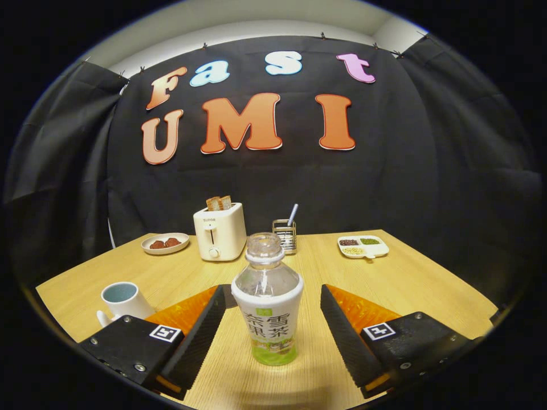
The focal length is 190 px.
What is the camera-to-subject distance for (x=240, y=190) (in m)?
0.745

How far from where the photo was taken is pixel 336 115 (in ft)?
2.167

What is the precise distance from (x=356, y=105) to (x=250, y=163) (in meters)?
0.549

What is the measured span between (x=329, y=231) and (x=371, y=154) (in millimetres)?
411

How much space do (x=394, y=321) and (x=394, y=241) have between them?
565 mm

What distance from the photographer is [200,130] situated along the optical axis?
0.733 meters

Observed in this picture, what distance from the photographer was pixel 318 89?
65.4cm

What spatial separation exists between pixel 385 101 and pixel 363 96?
0.113 m

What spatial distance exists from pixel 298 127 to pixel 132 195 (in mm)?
961

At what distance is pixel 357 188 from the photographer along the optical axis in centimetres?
69.7

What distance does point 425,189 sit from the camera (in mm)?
632

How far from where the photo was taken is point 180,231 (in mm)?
824

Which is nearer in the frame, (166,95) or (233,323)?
(233,323)

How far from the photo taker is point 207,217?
48.9cm

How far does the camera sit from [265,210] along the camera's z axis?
747 millimetres

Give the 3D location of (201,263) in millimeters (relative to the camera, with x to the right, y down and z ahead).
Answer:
(-212, 195, 496)

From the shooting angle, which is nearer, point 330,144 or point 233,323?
point 233,323

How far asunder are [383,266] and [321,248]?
211 millimetres

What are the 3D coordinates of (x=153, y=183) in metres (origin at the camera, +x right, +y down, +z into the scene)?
(-0.614, -0.136, 0.813)

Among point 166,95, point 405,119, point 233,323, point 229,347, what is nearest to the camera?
point 229,347

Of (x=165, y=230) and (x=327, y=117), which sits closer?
(x=327, y=117)

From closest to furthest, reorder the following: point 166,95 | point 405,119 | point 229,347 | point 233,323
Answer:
point 229,347 < point 233,323 < point 405,119 < point 166,95

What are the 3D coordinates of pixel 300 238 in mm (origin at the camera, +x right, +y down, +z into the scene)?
(98, 140, 658)
